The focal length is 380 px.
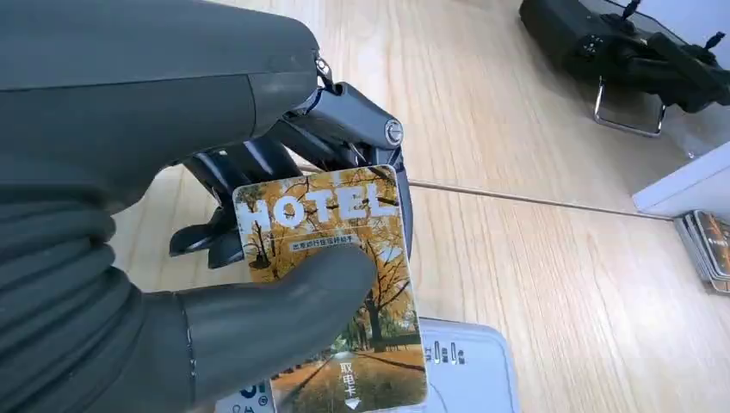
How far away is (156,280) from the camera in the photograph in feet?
0.554

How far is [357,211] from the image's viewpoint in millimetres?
128

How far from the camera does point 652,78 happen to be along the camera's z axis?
1.156 ft

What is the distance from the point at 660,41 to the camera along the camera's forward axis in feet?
1.080

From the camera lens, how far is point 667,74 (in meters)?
0.347

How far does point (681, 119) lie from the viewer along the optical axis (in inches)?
19.31

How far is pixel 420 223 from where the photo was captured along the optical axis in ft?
0.762

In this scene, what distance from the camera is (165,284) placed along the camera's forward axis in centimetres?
16.9

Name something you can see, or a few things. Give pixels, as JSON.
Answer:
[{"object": "card", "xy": [395, 315]}]
